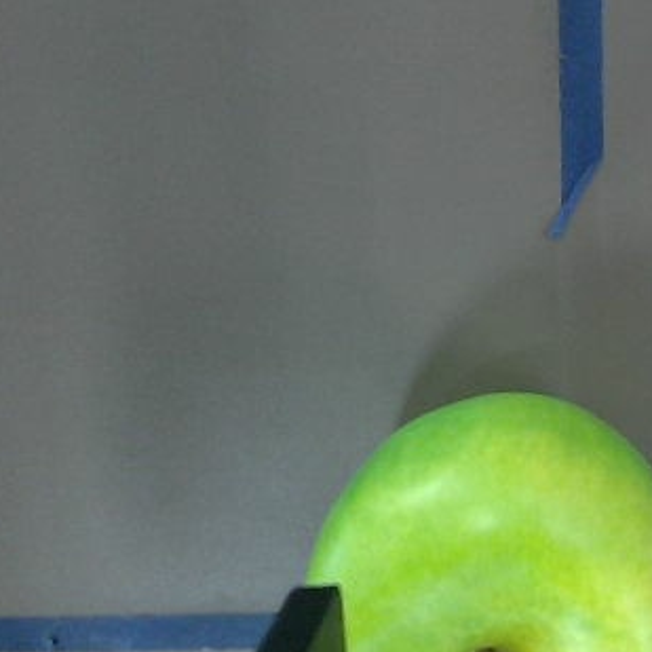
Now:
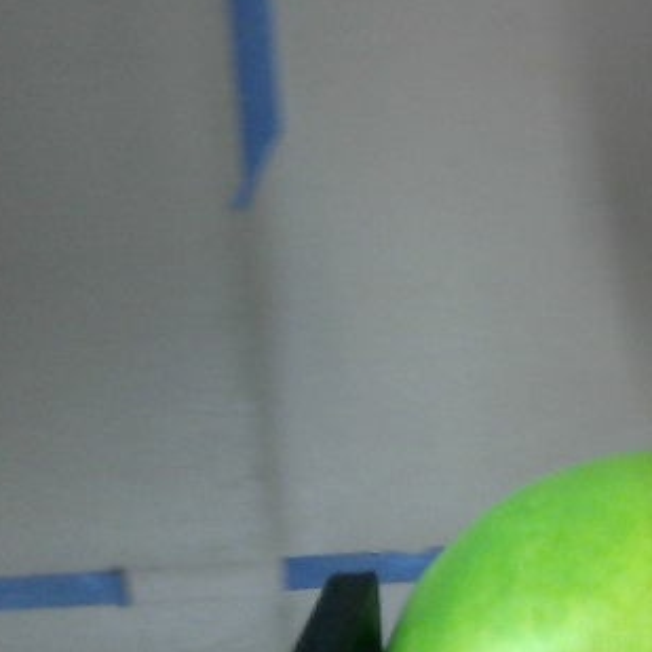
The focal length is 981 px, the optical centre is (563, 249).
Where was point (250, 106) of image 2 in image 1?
[574, 134]
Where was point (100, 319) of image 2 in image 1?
[398, 349]
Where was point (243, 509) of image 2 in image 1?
hidden
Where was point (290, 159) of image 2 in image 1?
[609, 189]
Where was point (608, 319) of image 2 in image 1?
out of view
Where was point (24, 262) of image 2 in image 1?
[327, 286]
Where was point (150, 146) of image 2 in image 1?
[470, 171]
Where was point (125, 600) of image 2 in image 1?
hidden
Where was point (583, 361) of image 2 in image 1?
out of view
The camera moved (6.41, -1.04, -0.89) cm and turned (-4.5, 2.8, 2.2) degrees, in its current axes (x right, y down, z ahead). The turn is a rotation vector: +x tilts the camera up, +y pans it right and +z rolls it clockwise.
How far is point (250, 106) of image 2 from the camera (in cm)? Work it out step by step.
Same point in image 1: (574, 134)
Lens distortion: small
Corrected for the turn = (574, 134) rotated by (4.5, -2.8, -2.2) degrees = (520, 55)
Parallax in x = 520 - 250 = 270 px
Pixels from centre = 520 - 563 = -43 px
Depth = (focal length · move right - pixels from centre · move ahead) / parallax = (981 · 6.41 - (-43) · (-0.89)) / 270 = (6288.21 - 38.27) / 270 = 6249.94 / 270 = 23.1 cm
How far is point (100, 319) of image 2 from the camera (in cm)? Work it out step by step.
Same point in image 1: (398, 349)
Lens distortion: small
Corrected for the turn = (398, 349) rotated by (4.5, -2.8, -2.2) degrees = (352, 279)
Parallax in x = 352 - 100 = 252 px
Pixels from centre = 352 - 563 = -211 px
Depth = (focal length · move right - pixels from centre · move ahead) / parallax = (981 · 6.41 - (-211) · (-0.89)) / 252 = (6288.21 - 187.79) / 252 = 6100.42 / 252 = 24.2 cm
